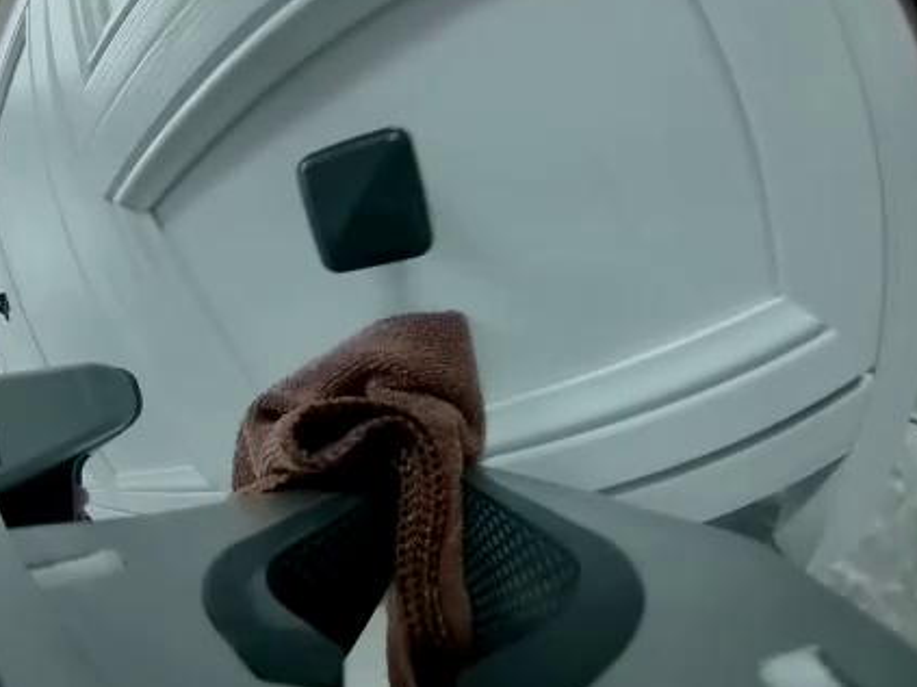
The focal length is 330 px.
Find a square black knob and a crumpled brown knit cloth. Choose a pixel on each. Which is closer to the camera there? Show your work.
Square black knob: at (367, 198), depth ≈ 7.4 cm
Crumpled brown knit cloth: at (376, 393), depth ≈ 10.3 cm
Comparison: 7.4 < 10.3
Closer: square black knob
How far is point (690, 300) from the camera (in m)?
0.084
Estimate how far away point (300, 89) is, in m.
0.082
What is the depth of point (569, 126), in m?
0.075
